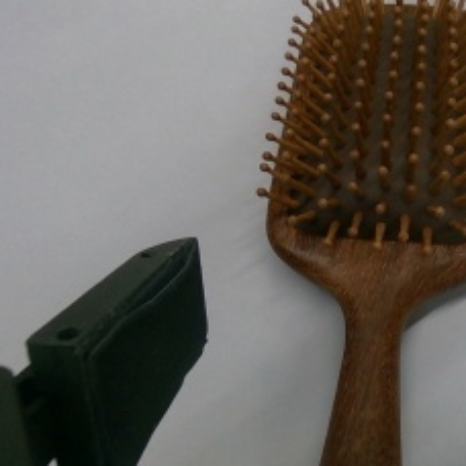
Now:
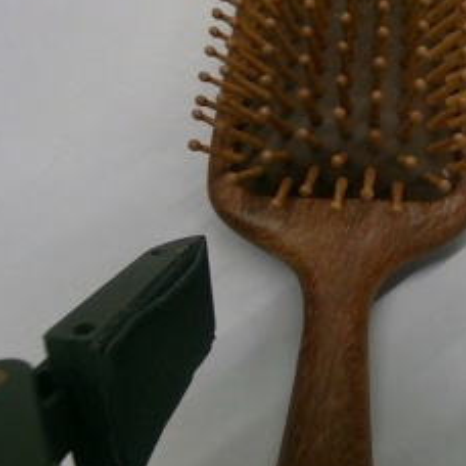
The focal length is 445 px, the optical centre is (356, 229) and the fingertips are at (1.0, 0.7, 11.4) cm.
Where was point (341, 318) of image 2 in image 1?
[377, 341]
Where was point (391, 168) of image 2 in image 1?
[423, 216]
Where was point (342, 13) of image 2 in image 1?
[386, 91]
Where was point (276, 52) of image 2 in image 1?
[331, 119]
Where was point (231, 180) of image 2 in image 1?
[291, 222]
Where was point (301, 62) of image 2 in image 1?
[352, 129]
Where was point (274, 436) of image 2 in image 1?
[317, 441]
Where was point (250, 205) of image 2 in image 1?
[302, 243]
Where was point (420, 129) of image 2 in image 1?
[447, 185]
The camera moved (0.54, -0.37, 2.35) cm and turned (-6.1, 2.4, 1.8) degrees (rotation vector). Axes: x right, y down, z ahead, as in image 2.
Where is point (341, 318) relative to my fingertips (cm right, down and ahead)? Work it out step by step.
Match in image 1: (377, 341)
Lens distortion: small
Corrected for the turn = (377, 341) rotated by (6.1, -2.4, -1.8) degrees = (361, 291)
Shift in y = 291 - 318 = -27 px
Pixels from centre = 291 - 229 = 62 px
Depth = (focal length * move down - pixels from centre * move ahead) / shift = (445 * (-0.37) - 62 * 2.35) / (-27) = (-164.65 - 145.7) / (-27) = -310.35 / (-27) = 11.5 cm
Right of the camera = (x - centre x) * depth / focal length = (341 - 356) * 11.5 / 445 = -0.4 cm
Down from the camera = (y - centre y) * depth / focal length = (318 - 229) * 11.5 / 445 = 2.3 cm
From the fingertips = (right, down, depth) - fingertips = (-0.4, 2.3, 11.5) - (1.0, 0.7, 11.4) = (-1.4, 1.6, 0.1) cm
Would the fingertips close on that exact spot? maybe
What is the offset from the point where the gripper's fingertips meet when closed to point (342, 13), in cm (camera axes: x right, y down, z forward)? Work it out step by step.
Match in image 1: (386, 91)
Lens distortion: small
Corrected for the turn = (386, 91) rotated by (6.1, -2.4, -1.8) degrees = (363, 37)
Shift in y = 37 - 13 = 24 px
Pixels from centre = 37 - 229 = -192 px
Depth = (focal length * move down - pixels from centre * move ahead) / shift = (445 * (-0.37) - (-192) * 2.35) / 24 = (-164.65 - (-451.2)) / 24 = 286.55 / 24 = 11.9 cm
Right of the camera = (x - centre x) * depth / focal length = (342 - 356) * 11.9 / 445 = -0.4 cm
Down from the camera = (y - centre y) * depth / focal length = (13 - 229) * 11.9 / 445 = -5.8 cm
From the fingertips = (right, down, depth) - fingertips = (-0.4, -5.8, 11.9) - (1.0, 0.7, 11.4) = (-1.4, -6.5, 0.5) cm
Would the fingertips close on that exact spot? no
